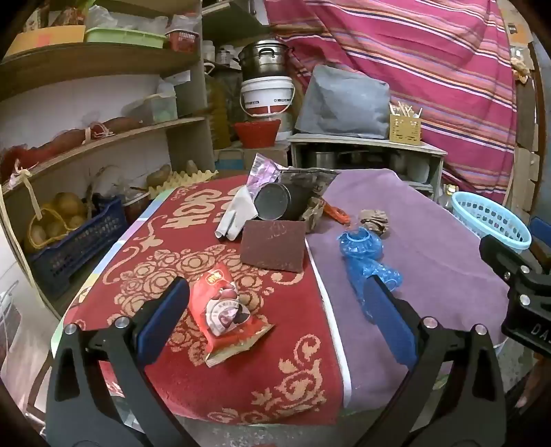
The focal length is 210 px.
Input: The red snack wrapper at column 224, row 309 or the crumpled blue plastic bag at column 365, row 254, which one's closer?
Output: red snack wrapper
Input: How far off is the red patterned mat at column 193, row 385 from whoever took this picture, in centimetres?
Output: 13.2
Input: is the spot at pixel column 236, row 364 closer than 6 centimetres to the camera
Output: no
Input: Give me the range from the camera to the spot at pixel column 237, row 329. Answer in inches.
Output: 6.9
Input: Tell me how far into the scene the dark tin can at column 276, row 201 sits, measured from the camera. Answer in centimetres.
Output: 29.0
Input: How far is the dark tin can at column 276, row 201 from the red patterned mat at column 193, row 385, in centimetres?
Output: 24.3
